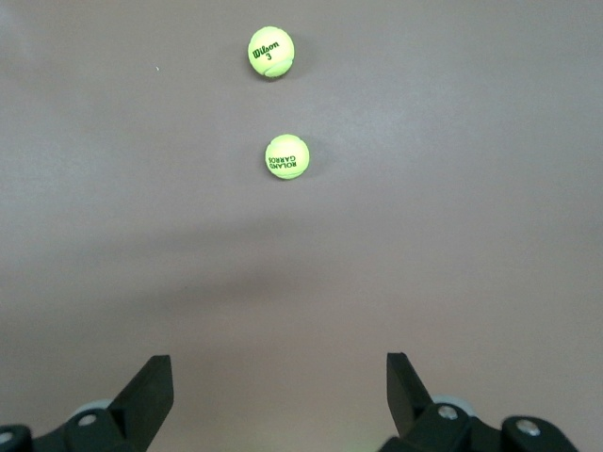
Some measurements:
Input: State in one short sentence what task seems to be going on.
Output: The open gripper seems to be getting ready to pick up a tennis ball.
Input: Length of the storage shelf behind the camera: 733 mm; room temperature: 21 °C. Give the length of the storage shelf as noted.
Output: 733 mm
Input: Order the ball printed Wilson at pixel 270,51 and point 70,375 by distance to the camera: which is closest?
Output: the ball printed Wilson at pixel 270,51
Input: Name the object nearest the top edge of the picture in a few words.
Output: a tennis ball
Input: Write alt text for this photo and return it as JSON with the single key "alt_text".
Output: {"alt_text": "Two yellow-green tennis balls on a plain grey surface, with two black gripper fingers at the bottom of the view."}
